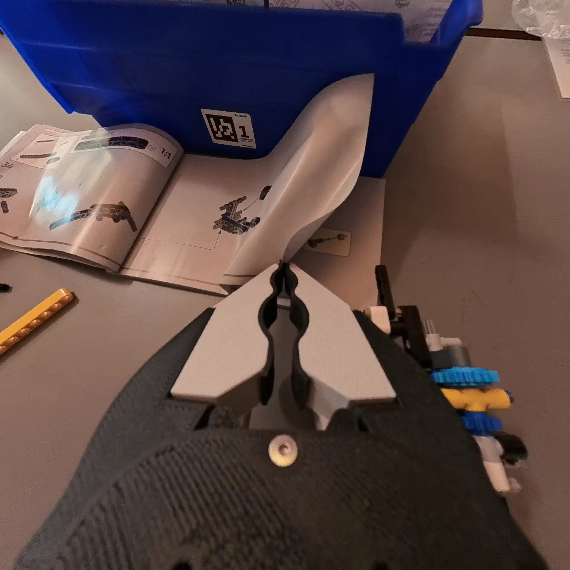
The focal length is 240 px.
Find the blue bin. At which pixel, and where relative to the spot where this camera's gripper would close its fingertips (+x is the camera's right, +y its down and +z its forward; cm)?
[216, 61], offset (-4.3, -12.4, -0.4)

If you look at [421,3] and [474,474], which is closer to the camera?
[474,474]

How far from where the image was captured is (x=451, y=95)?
24.7 centimetres

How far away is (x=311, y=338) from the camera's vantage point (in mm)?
82

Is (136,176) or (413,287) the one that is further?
(136,176)

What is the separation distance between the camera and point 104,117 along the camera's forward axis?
0.213 meters

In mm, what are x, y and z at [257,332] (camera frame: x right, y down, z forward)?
(-10, 17, 84)

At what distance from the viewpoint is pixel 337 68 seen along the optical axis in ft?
0.448

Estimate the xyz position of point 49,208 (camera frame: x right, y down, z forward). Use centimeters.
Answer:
(-19.0, -6.2, 19.3)

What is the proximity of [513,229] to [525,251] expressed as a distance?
1.9cm

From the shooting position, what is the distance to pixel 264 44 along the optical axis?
0.439ft

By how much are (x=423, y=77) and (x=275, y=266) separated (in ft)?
0.434

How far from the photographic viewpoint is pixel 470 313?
16.0 centimetres

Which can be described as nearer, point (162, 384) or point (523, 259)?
point (162, 384)

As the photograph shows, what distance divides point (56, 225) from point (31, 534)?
0.188 meters

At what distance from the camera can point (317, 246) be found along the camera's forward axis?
18.2cm

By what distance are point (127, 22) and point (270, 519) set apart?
9.23 inches

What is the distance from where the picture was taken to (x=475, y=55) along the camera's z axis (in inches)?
10.72
